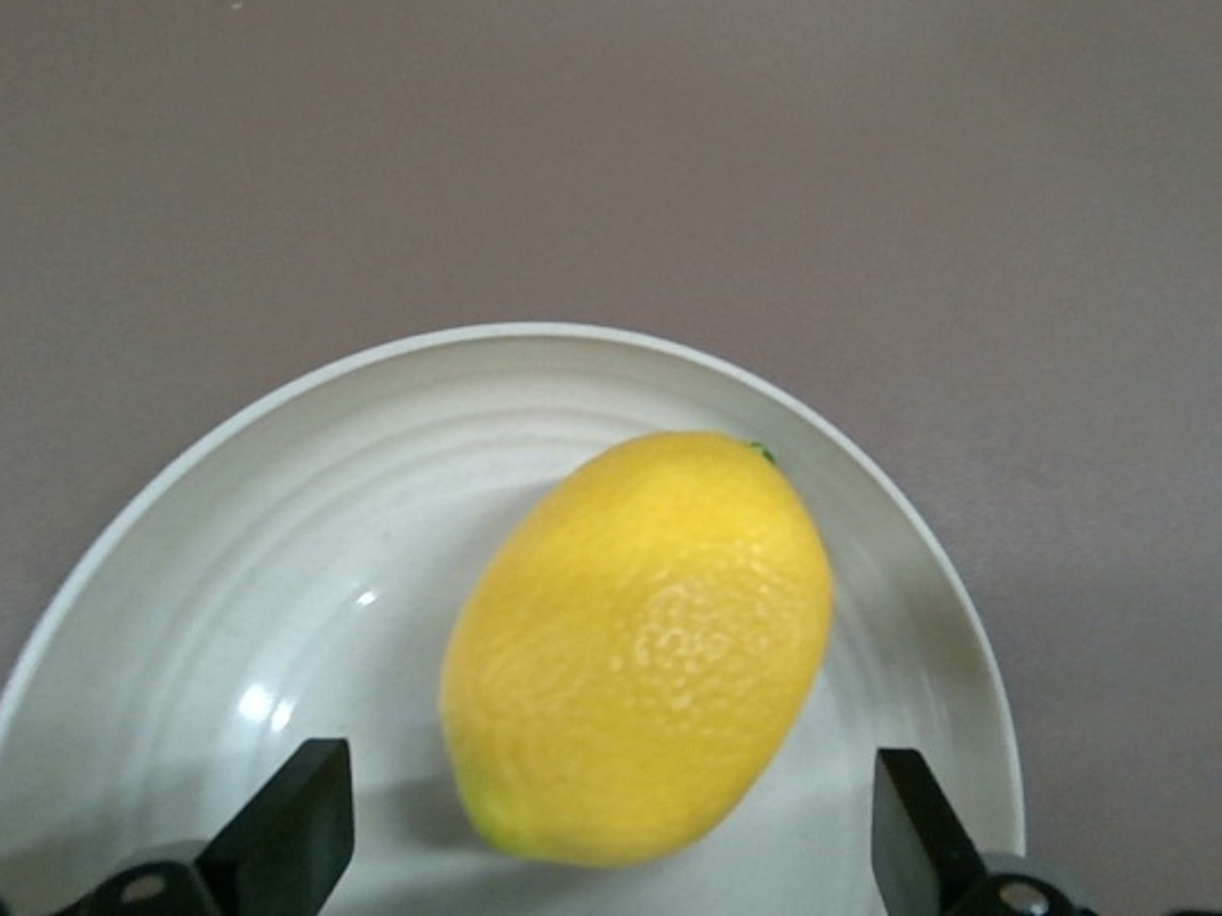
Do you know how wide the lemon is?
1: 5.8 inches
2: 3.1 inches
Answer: 2
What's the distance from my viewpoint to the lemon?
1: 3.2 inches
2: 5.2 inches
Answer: 2
